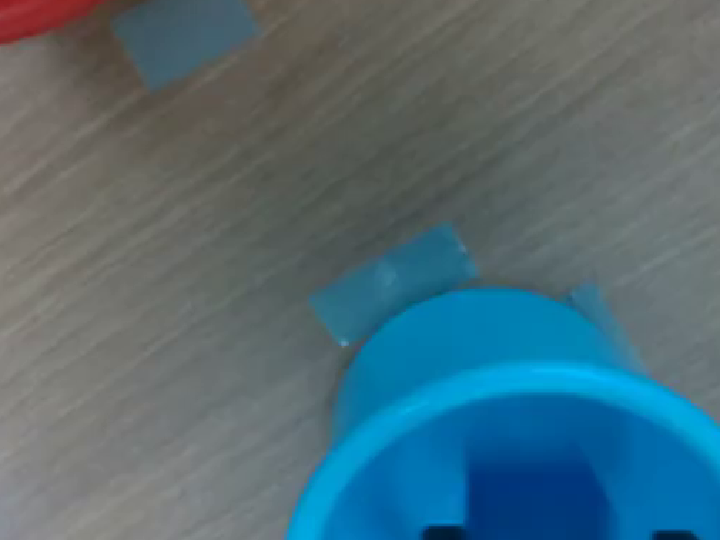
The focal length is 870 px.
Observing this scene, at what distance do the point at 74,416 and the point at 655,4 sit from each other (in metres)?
0.188

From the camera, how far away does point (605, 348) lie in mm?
200

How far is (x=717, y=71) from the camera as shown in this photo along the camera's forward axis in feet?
0.715

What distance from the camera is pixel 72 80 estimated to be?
0.720ft

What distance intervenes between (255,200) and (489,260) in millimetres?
64

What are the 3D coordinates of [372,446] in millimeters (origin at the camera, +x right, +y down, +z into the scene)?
(2, 34, 166)

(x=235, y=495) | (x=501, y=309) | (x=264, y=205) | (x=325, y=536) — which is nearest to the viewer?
(x=325, y=536)

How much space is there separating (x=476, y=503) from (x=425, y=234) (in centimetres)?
7.4

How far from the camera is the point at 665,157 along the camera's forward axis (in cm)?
22.4

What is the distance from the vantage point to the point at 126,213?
230 mm

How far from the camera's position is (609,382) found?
16.2 centimetres

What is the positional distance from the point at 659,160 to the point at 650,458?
0.076 meters

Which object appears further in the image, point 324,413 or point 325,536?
point 324,413

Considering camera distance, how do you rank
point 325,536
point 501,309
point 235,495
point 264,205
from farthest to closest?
point 235,495 → point 264,205 → point 501,309 → point 325,536

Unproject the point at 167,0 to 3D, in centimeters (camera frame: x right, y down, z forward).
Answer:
(-4.6, -6.5, 21.4)

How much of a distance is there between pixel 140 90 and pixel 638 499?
164 mm

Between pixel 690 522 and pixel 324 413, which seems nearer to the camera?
pixel 690 522

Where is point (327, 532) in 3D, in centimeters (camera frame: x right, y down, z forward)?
(-0.7, 5.6, 18.7)

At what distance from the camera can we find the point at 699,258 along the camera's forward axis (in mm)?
232

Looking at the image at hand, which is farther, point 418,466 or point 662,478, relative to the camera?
point 418,466

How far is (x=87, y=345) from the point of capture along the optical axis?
24.1 cm

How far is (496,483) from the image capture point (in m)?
0.241

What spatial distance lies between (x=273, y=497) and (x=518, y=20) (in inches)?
5.86
